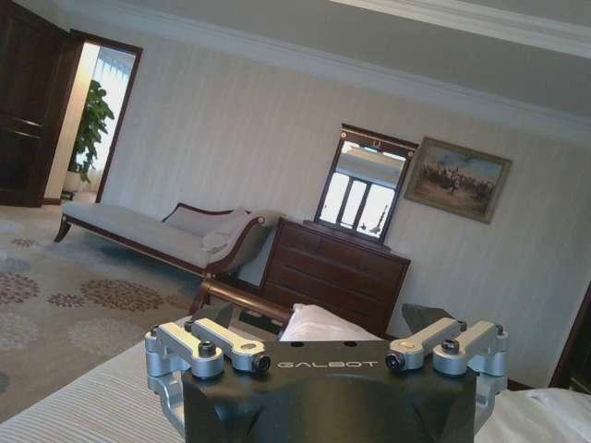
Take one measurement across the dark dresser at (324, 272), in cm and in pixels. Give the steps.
Real span ≈ 112.3 cm
Edges: (269, 255), (397, 295)
Span in pixels = √((397 - 269)² + (295 - 255)²) = 134 px
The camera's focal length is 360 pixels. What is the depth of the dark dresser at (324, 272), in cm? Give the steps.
Distance = focal length × real span / span in pixels = 360 × 112.3 / 134 = 301.7 cm
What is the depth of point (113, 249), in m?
3.550
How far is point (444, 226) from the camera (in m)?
3.347
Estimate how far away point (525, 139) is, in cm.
320.1
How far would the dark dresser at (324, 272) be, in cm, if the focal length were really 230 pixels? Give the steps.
Distance = focal length × real span / span in pixels = 230 × 112.3 / 134 = 192.8 cm
